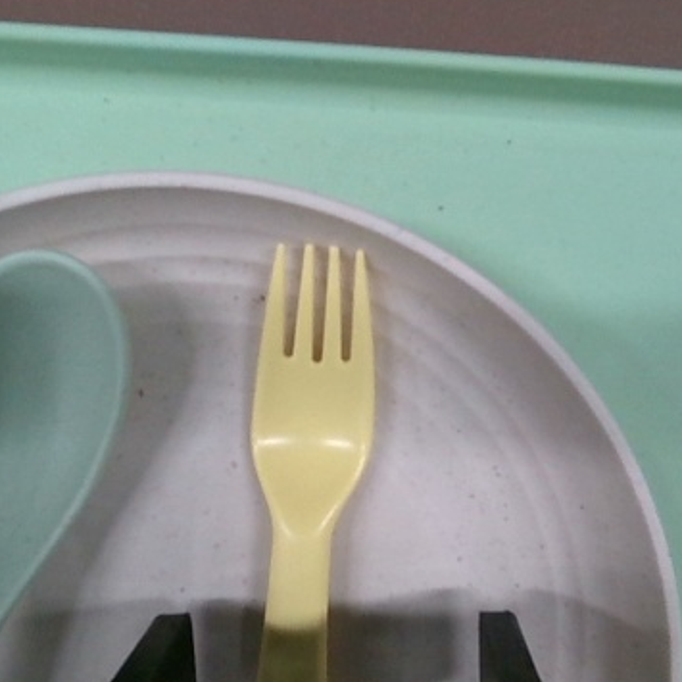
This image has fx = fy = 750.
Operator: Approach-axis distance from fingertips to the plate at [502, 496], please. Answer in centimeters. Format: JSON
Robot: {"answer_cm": 1.2}
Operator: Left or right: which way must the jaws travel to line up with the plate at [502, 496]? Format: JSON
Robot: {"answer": "right"}
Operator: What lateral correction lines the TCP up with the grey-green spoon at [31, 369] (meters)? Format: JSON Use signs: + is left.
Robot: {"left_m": 0.064}
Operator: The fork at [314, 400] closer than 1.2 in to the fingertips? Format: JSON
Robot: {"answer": false}
